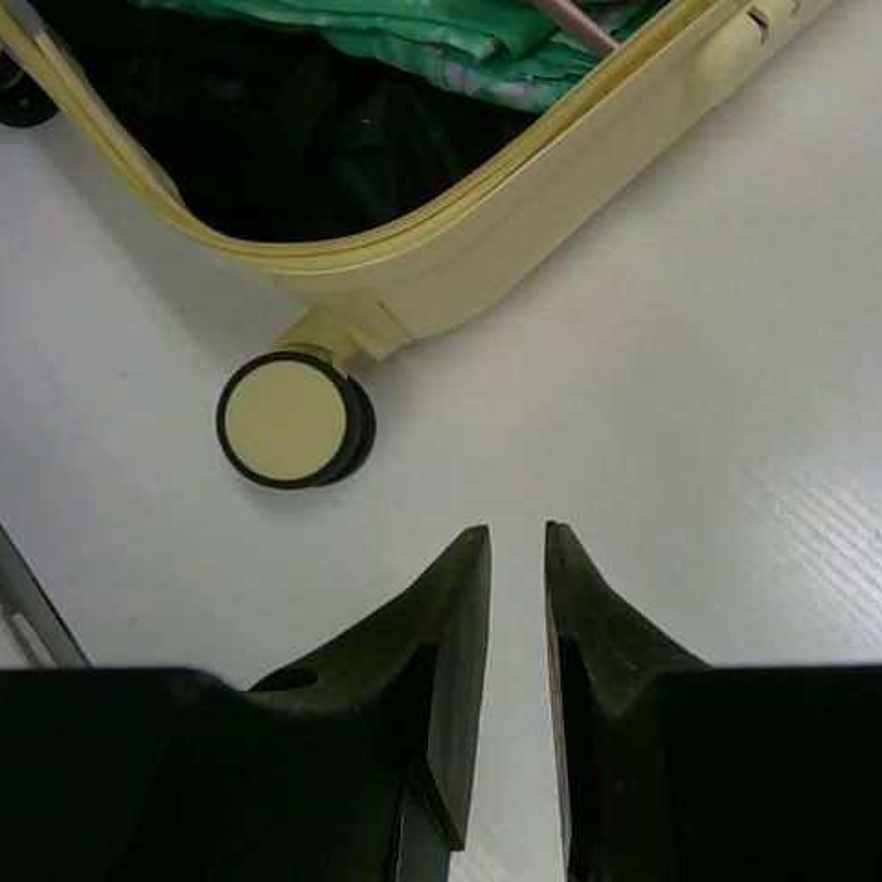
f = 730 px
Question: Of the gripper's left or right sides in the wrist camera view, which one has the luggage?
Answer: Left

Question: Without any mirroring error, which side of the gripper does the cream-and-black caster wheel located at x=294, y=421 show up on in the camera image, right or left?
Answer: Left

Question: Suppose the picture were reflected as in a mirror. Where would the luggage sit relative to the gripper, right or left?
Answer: Right

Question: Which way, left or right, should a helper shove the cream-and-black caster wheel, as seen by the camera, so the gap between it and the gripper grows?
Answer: Left

